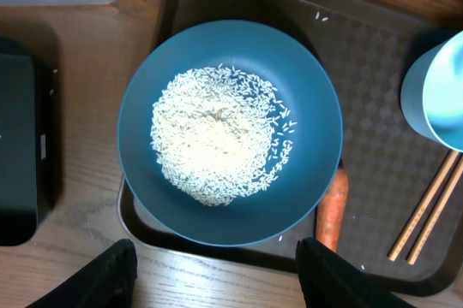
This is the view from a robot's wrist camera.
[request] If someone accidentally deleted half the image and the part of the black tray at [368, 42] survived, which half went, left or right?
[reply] left
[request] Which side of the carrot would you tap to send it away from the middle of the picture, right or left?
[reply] left
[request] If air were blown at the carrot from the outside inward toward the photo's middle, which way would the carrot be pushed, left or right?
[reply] left
